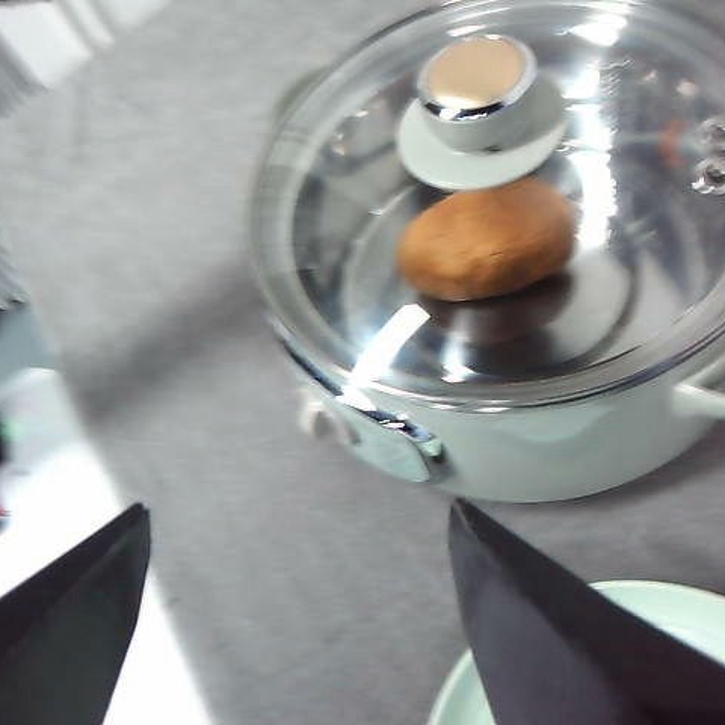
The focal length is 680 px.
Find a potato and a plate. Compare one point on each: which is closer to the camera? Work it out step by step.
Potato: pixel (487, 242), depth ≈ 34.3 cm
Plate: pixel (718, 626), depth ≈ 30.7 cm
Depths: 30.7 < 34.3
Closer: plate
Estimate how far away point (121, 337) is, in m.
0.529
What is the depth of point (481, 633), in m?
0.107
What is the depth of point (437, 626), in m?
0.362
